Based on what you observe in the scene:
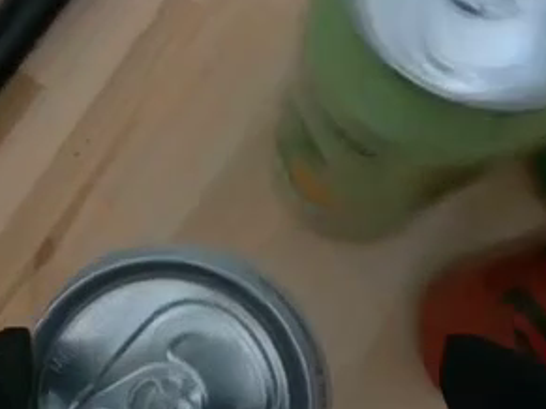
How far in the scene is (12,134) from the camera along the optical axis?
0.272 m

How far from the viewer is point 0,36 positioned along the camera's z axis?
0.269 metres

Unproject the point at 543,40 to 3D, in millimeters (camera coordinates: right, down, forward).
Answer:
(47, -28, 116)

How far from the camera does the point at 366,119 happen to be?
13.3 centimetres

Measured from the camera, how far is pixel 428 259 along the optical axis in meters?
0.231

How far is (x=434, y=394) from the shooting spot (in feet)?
0.725

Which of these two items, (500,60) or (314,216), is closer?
(500,60)

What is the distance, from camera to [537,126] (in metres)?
0.127

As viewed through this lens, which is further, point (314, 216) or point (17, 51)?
point (17, 51)

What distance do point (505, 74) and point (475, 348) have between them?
0.049 metres

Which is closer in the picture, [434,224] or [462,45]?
[462,45]

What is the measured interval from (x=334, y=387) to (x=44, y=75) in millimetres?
191

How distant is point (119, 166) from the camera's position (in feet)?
0.894

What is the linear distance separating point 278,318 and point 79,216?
18.3 centimetres

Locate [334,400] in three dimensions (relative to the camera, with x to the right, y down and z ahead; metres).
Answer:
(0.022, 0.070, 0.216)

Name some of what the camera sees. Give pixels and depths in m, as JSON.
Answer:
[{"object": "silver can", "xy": [175, 406], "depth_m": 0.101}]

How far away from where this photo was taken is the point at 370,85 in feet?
0.416

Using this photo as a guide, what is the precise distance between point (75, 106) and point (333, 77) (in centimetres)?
17.8
